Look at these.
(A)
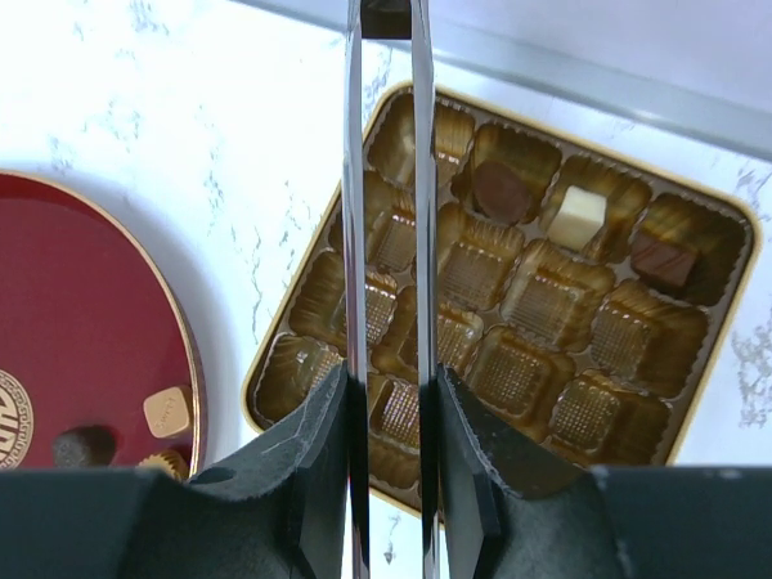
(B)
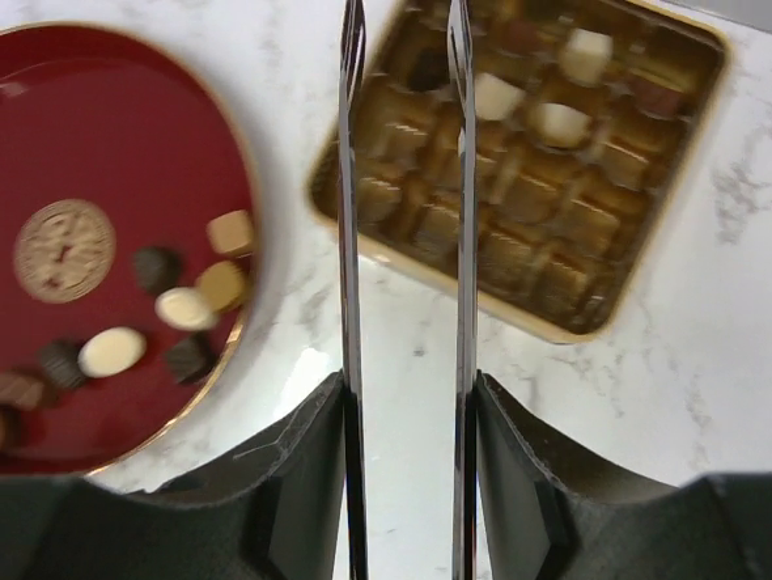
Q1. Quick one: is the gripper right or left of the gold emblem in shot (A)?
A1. right

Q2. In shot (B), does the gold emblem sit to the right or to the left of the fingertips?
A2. left

